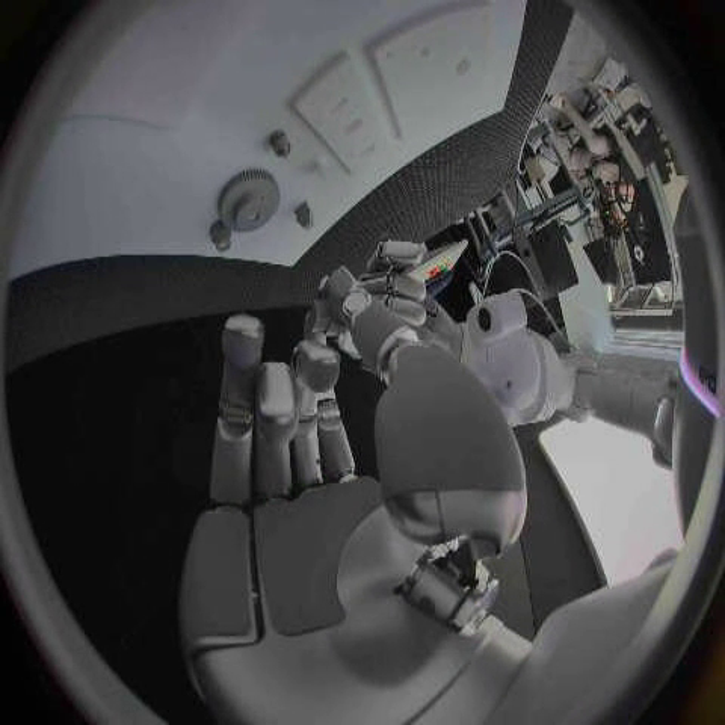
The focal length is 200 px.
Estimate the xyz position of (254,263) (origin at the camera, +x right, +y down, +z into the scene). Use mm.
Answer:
(-149, -115, 263)

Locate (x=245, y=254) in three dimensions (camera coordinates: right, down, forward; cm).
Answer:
(-14.5, -11.2, 22.9)

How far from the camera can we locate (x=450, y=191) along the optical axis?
0.33 metres

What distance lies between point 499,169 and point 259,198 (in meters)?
0.47

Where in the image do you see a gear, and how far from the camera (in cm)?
(246, 198), 14.1 cm

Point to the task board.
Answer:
(182, 106)

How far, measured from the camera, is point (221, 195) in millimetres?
134

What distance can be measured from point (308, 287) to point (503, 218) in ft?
6.45

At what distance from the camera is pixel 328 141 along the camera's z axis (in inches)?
5.51

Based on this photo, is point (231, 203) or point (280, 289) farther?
point (280, 289)

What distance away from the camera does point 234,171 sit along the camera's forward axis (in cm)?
12.2

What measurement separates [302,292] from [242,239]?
0.27m

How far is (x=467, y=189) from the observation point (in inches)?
13.71

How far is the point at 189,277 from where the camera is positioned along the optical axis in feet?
0.63

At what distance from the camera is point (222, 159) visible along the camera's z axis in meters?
0.11

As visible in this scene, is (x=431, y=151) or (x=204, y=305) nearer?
(x=431, y=151)

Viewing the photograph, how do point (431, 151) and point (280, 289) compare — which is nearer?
point (431, 151)

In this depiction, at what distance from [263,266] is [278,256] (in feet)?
0.09

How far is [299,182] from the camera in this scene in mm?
175
